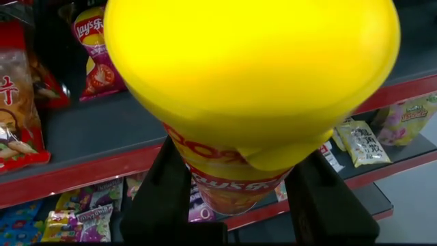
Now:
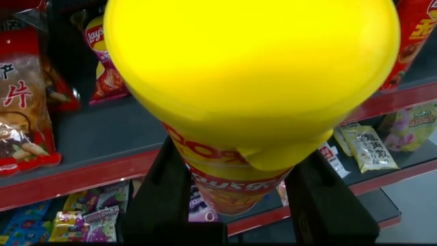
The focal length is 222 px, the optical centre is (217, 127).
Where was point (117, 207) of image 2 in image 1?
[111, 205]
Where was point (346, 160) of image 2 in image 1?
[340, 155]
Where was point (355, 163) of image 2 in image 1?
[349, 158]
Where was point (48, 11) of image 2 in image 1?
[34, 5]
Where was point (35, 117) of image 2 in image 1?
[23, 114]
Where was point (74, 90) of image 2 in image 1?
[64, 86]
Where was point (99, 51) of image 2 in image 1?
[89, 46]
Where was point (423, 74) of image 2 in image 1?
[416, 69]
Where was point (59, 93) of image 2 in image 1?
[47, 90]
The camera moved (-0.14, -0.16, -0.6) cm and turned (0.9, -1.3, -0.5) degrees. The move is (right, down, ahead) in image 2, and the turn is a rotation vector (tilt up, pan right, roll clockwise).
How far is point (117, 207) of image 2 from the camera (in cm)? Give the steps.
In image 1: (111, 205)
Lens distortion: small
Without the rotation = (111, 205) rotated by (-0.9, 1.3, 0.5) degrees = (116, 207)
Disparity in x = 116 - 117 = -1 px, too small to triangulate
Depth ~ 71.2 cm
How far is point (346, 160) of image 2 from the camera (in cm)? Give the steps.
In image 1: (340, 155)
Lens distortion: small
Without the rotation = (340, 155) rotated by (-0.9, 1.3, 0.5) degrees = (347, 160)
Disparity in x = 347 - 346 = 1 px, too small to triangulate
Depth ~ 79.6 cm
